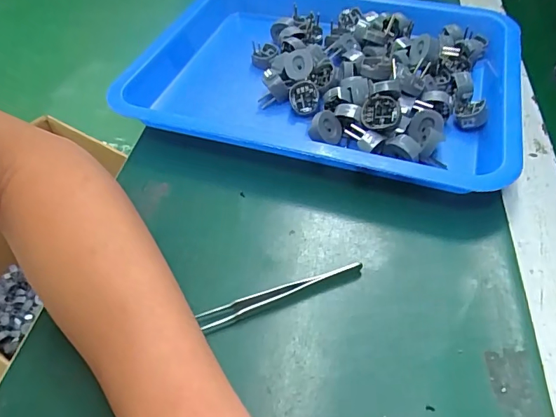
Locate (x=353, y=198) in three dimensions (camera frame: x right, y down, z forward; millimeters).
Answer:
(57, -8, 336)

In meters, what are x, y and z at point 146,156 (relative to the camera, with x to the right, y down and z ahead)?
(-0.109, -0.043, 0.366)

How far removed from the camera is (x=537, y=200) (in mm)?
325

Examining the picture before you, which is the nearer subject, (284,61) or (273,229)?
(273,229)

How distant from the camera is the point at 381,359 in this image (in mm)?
249

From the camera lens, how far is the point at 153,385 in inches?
8.07

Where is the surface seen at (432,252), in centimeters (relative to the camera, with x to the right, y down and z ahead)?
(10.3, 2.9, 29.7)

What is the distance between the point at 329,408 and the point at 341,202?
5.88 inches

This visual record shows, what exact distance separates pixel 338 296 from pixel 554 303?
131 mm

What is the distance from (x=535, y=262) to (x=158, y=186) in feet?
0.887

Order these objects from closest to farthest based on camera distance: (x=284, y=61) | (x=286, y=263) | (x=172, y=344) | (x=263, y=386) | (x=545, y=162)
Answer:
(x=172, y=344) < (x=263, y=386) < (x=286, y=263) < (x=545, y=162) < (x=284, y=61)

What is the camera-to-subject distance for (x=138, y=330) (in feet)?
0.712

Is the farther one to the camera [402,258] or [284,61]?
[284,61]

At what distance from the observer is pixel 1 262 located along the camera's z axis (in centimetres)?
99.2

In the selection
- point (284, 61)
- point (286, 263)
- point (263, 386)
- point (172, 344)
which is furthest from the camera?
point (284, 61)

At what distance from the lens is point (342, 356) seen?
0.829 feet

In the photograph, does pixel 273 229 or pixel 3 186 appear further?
pixel 273 229

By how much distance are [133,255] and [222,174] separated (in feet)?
0.423

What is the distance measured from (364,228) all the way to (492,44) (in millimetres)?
267

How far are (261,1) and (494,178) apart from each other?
1.101 feet

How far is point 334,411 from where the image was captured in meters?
0.234

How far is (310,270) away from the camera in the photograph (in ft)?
0.952

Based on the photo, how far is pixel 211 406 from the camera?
200 millimetres
